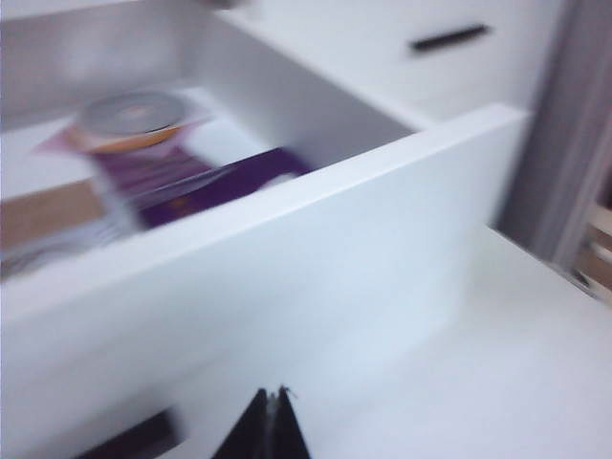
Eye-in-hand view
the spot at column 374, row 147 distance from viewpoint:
0.30 m
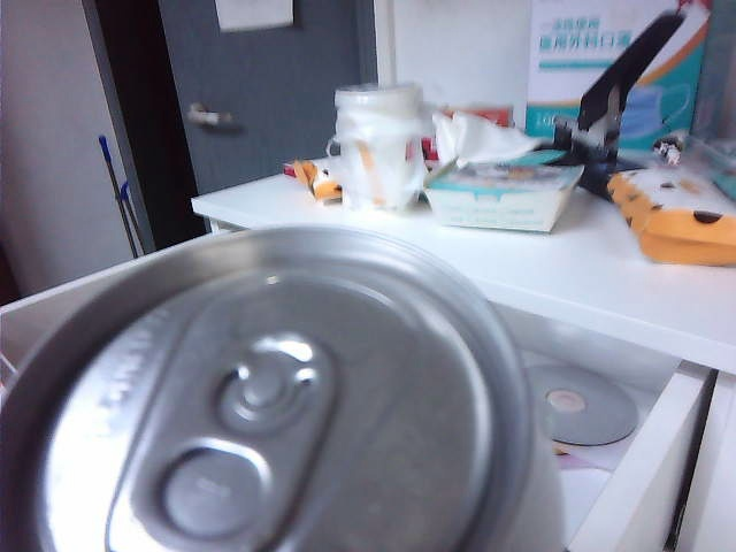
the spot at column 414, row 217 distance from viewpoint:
0.54 m
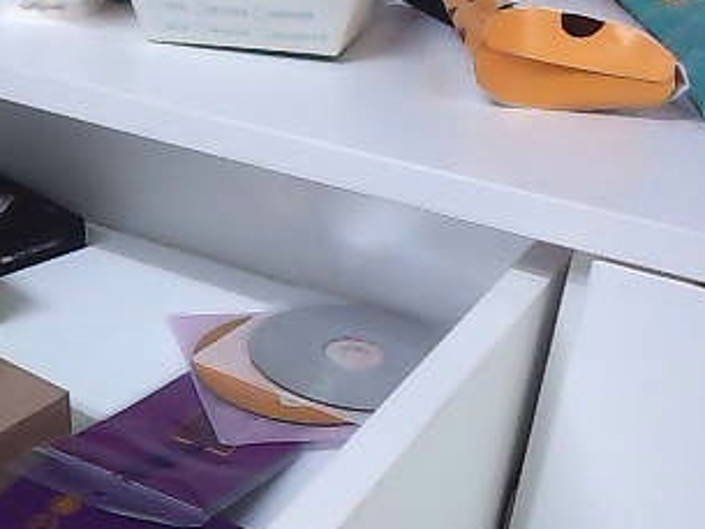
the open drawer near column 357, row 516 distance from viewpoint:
0.30 m
